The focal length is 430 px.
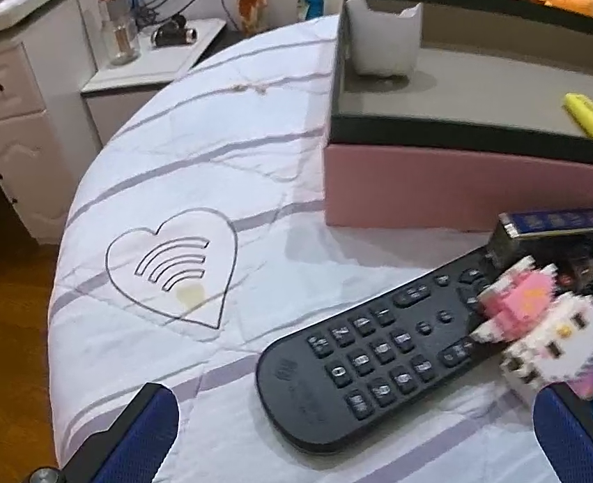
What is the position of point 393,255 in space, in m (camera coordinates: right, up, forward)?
(0.043, -0.006, 0.187)

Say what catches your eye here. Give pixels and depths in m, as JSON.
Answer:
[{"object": "round table", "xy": [237, 167], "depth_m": 0.233}, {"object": "pink box", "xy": [502, 195], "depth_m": 0.177}, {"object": "remote", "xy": [384, 352], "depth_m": 0.142}]

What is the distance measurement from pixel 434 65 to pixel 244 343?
0.27 m

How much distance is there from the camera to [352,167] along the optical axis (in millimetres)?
177

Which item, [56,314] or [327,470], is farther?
[56,314]

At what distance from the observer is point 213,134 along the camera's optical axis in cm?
25.5

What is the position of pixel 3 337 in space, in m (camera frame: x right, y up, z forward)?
(-0.856, -0.257, 1.008)

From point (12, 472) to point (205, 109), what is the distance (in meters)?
1.03

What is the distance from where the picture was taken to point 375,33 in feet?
0.86

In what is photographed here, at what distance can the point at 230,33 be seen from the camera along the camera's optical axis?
1138mm

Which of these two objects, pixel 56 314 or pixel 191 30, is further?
pixel 191 30

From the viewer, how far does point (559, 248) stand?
160mm

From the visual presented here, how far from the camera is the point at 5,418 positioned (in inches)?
33.62

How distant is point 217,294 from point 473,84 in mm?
243

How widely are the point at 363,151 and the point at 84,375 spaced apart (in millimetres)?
148

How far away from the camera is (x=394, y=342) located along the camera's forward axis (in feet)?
0.48

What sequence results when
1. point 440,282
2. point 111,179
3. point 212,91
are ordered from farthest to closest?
point 212,91
point 111,179
point 440,282

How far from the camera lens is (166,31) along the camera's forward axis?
1.03m
